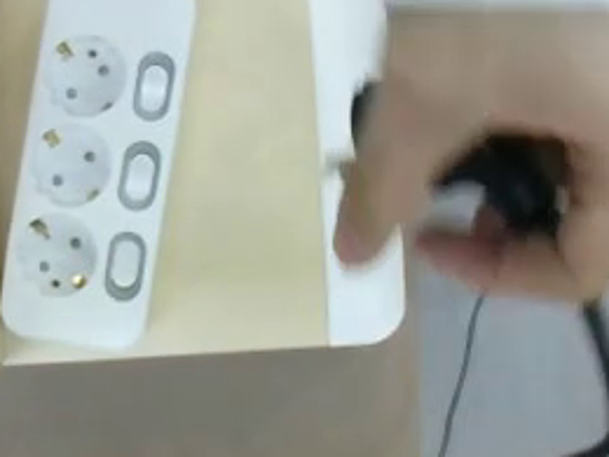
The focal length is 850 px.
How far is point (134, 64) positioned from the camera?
37.9cm

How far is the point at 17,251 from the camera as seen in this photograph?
14.68 inches

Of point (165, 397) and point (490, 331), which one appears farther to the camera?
point (490, 331)

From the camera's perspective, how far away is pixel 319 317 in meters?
0.432

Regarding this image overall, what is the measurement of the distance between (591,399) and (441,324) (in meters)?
0.331

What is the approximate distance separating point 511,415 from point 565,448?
0.131 meters

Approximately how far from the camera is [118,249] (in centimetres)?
38.0

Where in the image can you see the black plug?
[507, 188]

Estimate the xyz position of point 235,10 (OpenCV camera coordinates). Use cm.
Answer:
(-3.3, -11.2, 42.6)

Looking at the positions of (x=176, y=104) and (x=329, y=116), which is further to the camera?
(x=329, y=116)

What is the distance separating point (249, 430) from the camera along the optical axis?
482 mm

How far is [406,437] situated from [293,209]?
162mm

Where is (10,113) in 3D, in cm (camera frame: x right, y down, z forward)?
(-14.6, -6.0, 40.9)

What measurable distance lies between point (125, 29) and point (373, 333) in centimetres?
19.5

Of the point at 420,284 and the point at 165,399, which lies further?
the point at 420,284

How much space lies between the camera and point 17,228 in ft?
1.225

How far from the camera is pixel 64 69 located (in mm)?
375

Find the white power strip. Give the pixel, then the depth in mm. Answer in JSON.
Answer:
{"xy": [99, 167], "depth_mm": 376}

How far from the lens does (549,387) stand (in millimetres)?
1474
